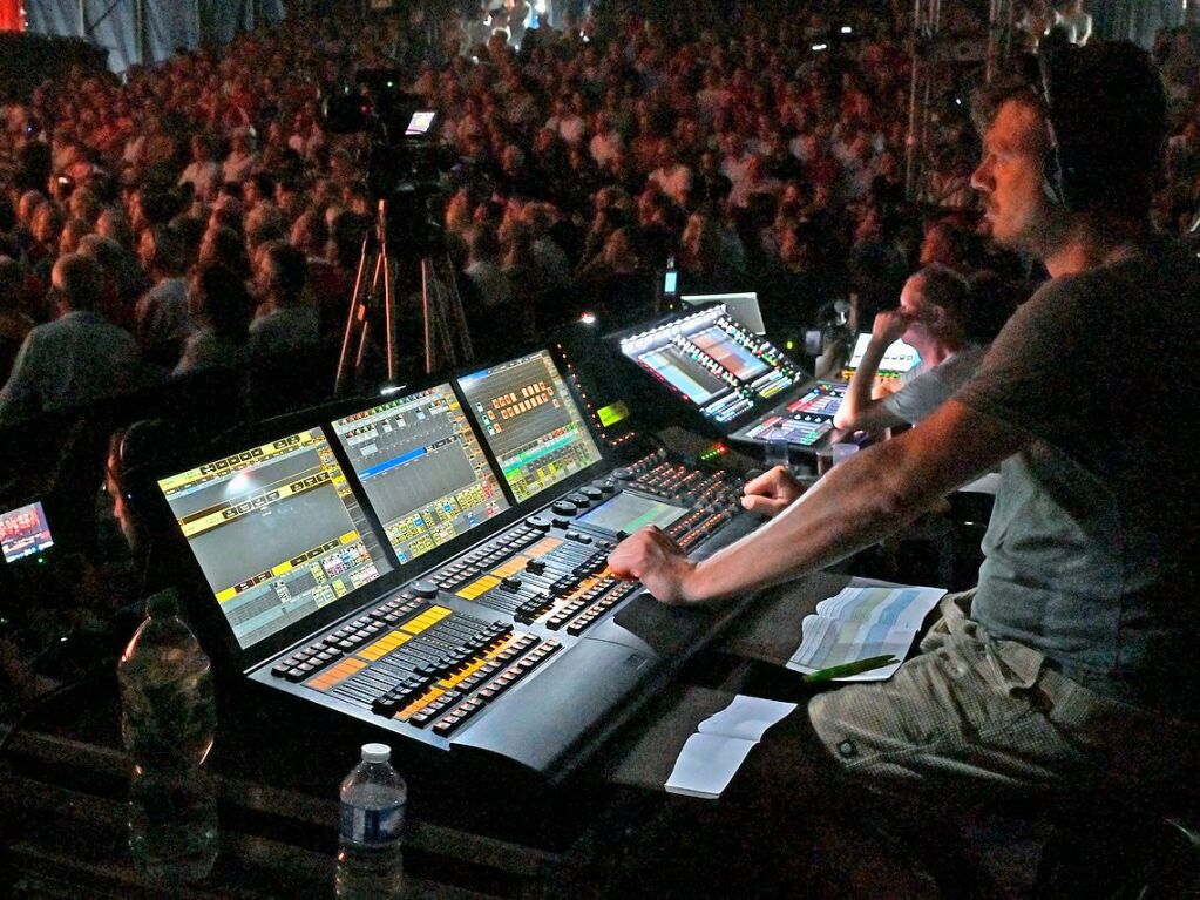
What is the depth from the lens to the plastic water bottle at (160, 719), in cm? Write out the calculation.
Edge pixels: (160, 591), (182, 882)
Real size across the view ≈ 38.2 cm
Size in the image = √((182 − 160)² + (882 − 591)²) = 292 px
Focal length ≈ 1220 px
Depth = focal length × real size / size in the image = 1220 × 38.2 / 292 = 159.6 cm
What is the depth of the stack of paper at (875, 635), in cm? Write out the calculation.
Edge pixels: (785, 666), (946, 591)
Real size across the view ≈ 30.5 cm
Size in the image = √((946 − 785)² + (666 − 591)²) = 178 px
Depth = focal length × real size / size in the image = 1220 × 30.5 / 178 = 209.0 cm
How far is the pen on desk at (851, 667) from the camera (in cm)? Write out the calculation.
Edge pixels: (805, 681), (896, 657)
Real size across the view ≈ 14.5 cm
Size in the image = √((896 − 805)² + (681 − 657)²) = 94 px
Depth = focal length × real size / size in the image = 1220 × 14.5 / 94 = 188.2 cm
